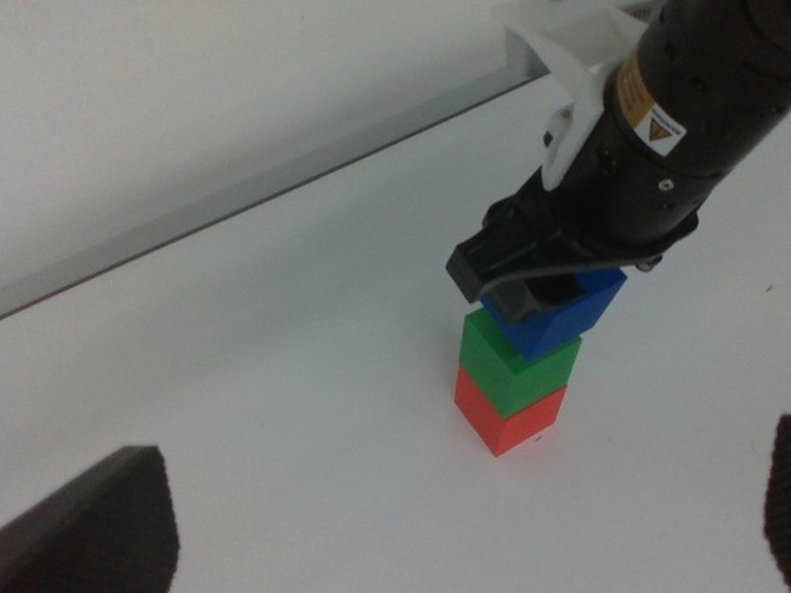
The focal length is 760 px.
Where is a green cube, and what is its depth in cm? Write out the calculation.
Pixel: (515, 382)
Endpoints: (461, 353), (565, 384)
Span in pixels = sqrt((565 - 461)**2 + (384 - 353)**2) = 109 px
True span ~ 6.6 cm
Distance = focal length * true span / span in pixels = 760 * 6.6 / 109 = 46.0 cm
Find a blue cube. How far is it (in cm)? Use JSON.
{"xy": [542, 334], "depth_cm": 38.7}
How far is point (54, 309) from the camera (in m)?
0.551
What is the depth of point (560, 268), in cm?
32.2
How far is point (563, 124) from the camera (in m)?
0.310
